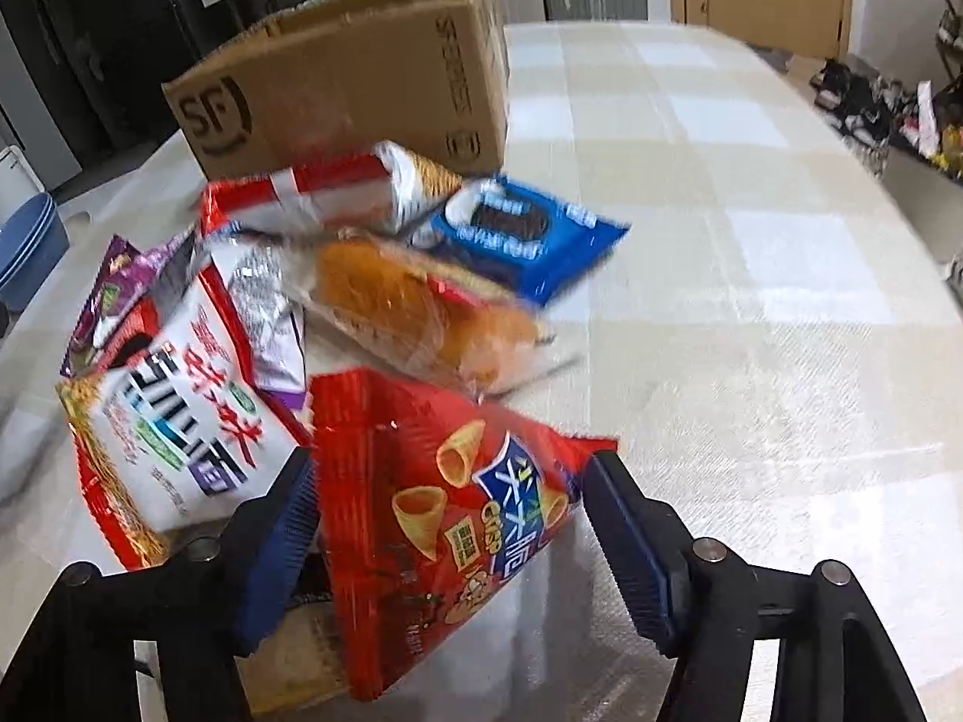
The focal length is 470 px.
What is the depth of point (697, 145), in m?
0.240
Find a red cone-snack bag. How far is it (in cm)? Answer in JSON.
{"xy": [441, 492], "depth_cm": 9.1}
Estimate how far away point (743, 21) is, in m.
1.463
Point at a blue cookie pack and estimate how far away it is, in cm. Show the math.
Location: (518, 236)
Endpoints: (443, 208), (589, 268)
Size in the image = √((589 − 443)² + (268 − 208)²) = 158 px
Physical size ≈ 6.5 cm
Distance from the camera = focal length × physical size / size in the image = 470 × 6.5 / 158 = 19.3 cm
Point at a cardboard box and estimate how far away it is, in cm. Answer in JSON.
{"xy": [408, 60], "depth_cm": 19.9}
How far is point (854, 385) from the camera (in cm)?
12.8
